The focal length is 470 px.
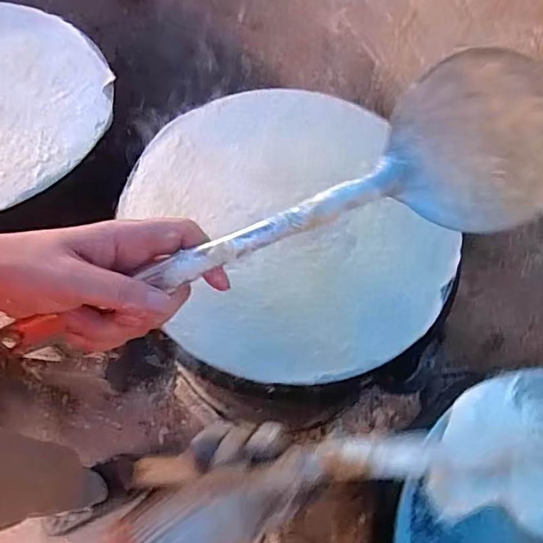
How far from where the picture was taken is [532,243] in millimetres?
789

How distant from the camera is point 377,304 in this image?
0.494 metres

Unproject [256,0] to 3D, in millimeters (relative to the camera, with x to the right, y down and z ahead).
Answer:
(-32, -585, 1045)

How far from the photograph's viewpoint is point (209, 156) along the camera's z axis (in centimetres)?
55.6

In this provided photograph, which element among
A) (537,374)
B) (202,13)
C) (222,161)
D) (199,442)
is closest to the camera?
(199,442)

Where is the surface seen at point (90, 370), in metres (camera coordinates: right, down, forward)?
(-0.416, 0.228, 1.083)

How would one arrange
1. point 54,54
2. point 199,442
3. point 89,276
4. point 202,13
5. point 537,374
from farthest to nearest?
point 202,13 → point 54,54 → point 537,374 → point 199,442 → point 89,276

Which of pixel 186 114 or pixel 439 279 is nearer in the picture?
pixel 439 279

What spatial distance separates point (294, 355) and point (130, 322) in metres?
0.226

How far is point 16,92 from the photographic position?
591 mm

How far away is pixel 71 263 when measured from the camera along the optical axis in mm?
251

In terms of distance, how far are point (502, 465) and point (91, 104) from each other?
0.605 m

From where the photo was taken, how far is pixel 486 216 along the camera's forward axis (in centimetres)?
26.7

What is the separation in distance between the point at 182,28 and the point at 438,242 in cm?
89.4

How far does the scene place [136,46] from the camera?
45.56 inches

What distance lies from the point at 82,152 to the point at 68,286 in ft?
1.237

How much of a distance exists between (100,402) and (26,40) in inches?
35.30

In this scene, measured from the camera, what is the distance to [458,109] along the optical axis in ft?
0.872

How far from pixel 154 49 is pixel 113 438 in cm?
97.5

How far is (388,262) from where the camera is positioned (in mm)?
513

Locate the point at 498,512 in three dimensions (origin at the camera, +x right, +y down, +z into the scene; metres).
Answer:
(0.192, 0.205, 0.398)

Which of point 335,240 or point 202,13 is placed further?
point 202,13

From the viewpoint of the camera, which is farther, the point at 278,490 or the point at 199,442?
the point at 199,442
